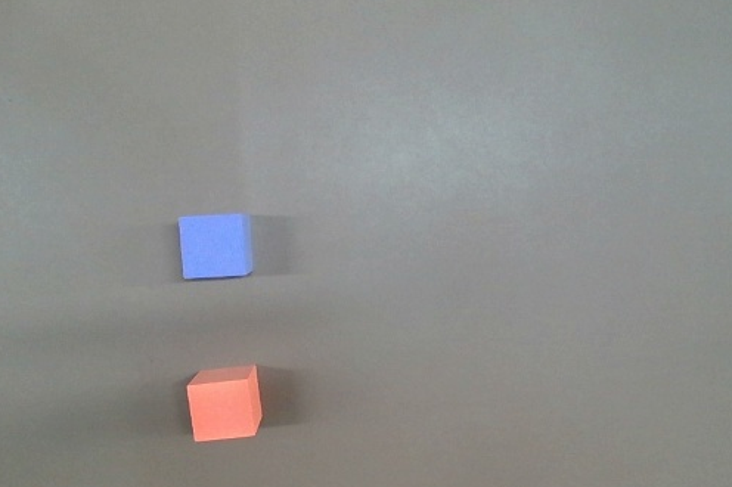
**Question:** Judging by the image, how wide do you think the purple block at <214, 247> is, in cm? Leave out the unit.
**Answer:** 6.8

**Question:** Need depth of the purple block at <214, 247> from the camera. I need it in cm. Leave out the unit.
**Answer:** 55.5

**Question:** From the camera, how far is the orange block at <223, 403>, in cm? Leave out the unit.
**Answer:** 57.9

